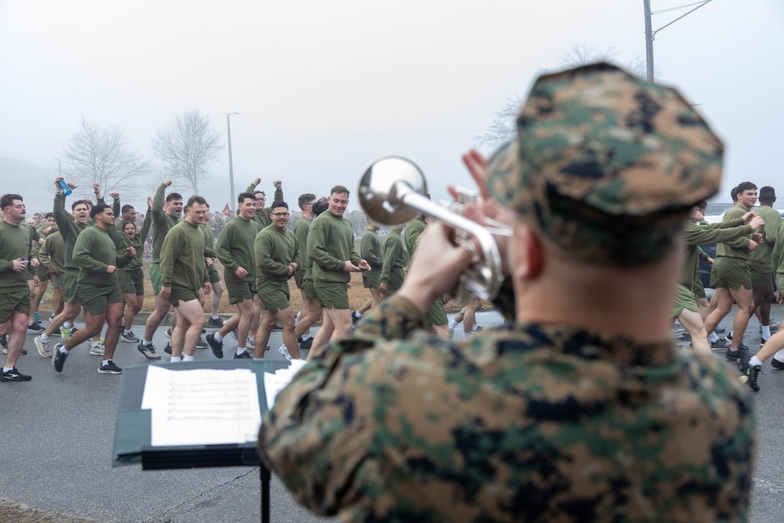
Width-wise, the trumpet bell comes in at 0.1m.
Measured from the camera, the farther of the sheet music near <202, 406> and the camouflage cap is the sheet music.
Relative to the camera, the trumpet bell sits at a depth of 1.8m.
